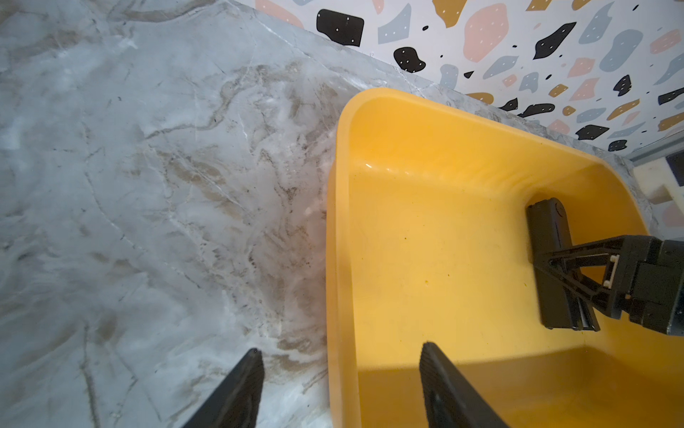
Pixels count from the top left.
**The surface at x=117, y=63 is how far from the camera? In meters, please. No need to be exact.**
0.19 meters

**In this picture, how far from the camera is the black pruning pliers seen at x=548, y=230? In meters, please. No need to be exact.**
0.26 meters

**Straight-line distance, the black pruning pliers seen at x=548, y=230 to the surface at x=79, y=31? In meters, please. No need to be exact.**
0.46 meters

**is the surface at x=579, y=220 behind the surface at x=79, y=31 depth-wise
(Y/N)**
Y

**From the viewpoint of this shot, is the surface at x=301, y=145 under 0.1 meters away? (Y/N)**
N

**Has the surface at x=123, y=203 got more than 0.1 meters of space between it and the camera? (Y/N)**
Y

**Tell me how far it is between the surface at x=301, y=145 and the surface at x=123, y=203. In meters, please. No need to be exact.**
0.14 meters

**How far away from the viewer does the surface at x=504, y=407 sit? In meters, please. No need to be exact.**
0.20 meters

